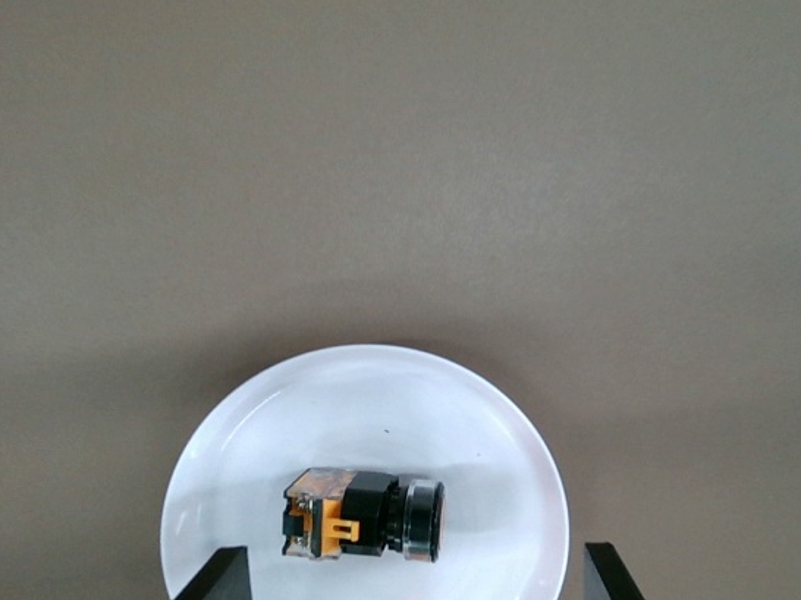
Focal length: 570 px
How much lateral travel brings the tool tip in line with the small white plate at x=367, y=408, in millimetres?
28mm to the left, more or less.

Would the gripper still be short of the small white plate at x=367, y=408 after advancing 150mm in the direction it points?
no

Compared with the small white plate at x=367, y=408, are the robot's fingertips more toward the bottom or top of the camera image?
The robot's fingertips are closer to the bottom edge than the small white plate at x=367, y=408.

